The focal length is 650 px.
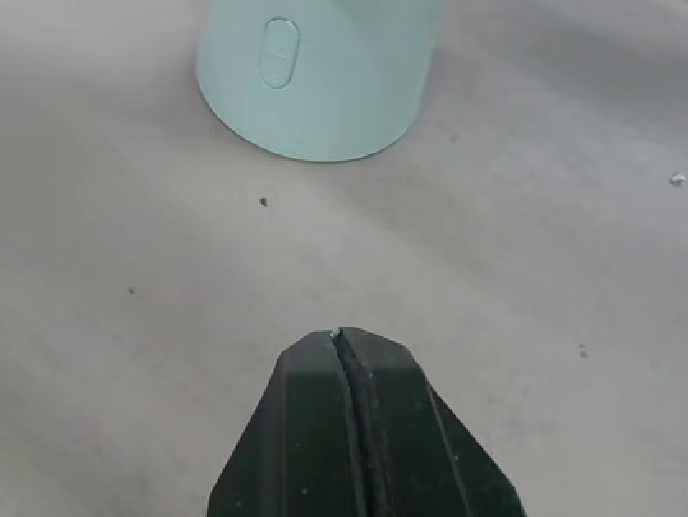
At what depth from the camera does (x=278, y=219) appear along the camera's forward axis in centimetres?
19.5

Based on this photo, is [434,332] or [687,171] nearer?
[434,332]

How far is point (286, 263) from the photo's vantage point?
0.184 metres

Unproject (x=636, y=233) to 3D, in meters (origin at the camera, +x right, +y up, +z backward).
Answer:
(0.098, 0.008, -0.224)

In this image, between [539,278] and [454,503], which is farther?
[539,278]

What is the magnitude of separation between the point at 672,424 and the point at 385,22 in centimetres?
13.6

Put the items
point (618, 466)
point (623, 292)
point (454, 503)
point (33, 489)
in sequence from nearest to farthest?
point (454, 503) → point (33, 489) → point (618, 466) → point (623, 292)

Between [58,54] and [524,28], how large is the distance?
196 millimetres

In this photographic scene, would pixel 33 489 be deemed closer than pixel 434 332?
Yes

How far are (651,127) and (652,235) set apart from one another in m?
0.064

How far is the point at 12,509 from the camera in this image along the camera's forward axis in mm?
125

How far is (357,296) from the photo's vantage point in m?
0.182

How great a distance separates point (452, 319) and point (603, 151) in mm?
110

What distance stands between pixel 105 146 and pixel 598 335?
0.159 meters

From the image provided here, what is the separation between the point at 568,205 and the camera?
0.226m

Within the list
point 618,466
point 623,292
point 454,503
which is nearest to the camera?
point 454,503

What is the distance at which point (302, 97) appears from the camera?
198 millimetres

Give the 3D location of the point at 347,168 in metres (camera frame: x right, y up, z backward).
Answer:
(0.001, 0.029, -0.215)

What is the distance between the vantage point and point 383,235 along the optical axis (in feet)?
0.653

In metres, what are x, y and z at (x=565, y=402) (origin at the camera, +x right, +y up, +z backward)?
(0.059, -0.038, -0.172)

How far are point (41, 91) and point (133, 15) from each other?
55mm

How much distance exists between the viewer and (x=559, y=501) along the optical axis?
153mm

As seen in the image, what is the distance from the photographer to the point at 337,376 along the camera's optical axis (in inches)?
3.01
